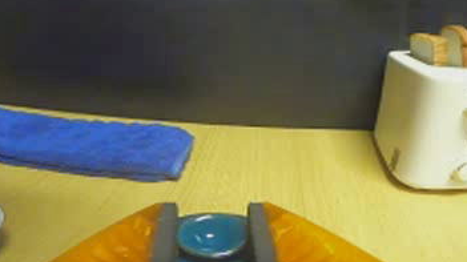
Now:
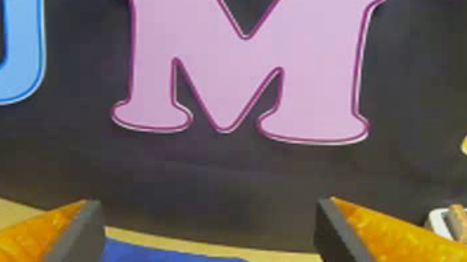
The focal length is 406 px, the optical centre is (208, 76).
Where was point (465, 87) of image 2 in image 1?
out of view
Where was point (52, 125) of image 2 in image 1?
out of view
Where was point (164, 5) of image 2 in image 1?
out of view
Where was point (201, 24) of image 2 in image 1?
out of view
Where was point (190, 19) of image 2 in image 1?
out of view
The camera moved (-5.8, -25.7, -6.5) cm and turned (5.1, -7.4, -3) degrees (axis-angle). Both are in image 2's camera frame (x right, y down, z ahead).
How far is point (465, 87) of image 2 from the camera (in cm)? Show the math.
Same point in image 1: out of view, so can't triangulate
Estimated depth ≈ 48.1 cm
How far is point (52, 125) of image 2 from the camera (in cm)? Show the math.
Same point in image 1: out of view, so can't triangulate
Estimated depth ≈ 62.5 cm
